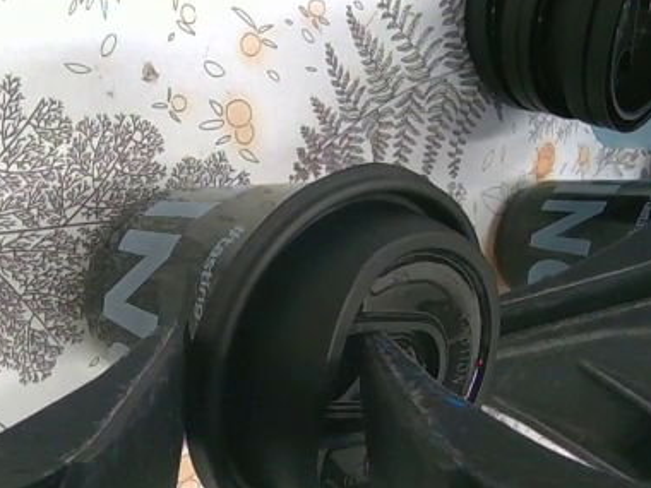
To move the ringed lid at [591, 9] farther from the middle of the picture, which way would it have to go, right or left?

right

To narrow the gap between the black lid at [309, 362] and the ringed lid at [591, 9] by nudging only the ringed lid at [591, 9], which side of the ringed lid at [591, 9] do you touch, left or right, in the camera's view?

right

